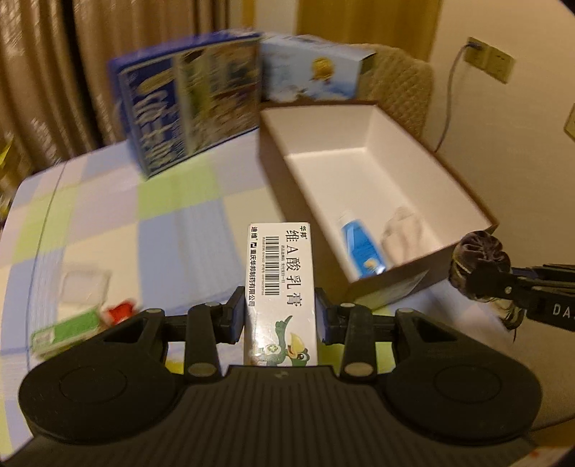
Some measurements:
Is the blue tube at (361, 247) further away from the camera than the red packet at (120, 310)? yep
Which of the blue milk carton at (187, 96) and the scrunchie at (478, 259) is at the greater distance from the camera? the blue milk carton
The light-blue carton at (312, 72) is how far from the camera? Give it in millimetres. approximately 465 mm
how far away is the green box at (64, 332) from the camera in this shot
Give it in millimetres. approximately 215 mm
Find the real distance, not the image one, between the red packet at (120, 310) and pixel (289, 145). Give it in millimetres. approximately 404 mm
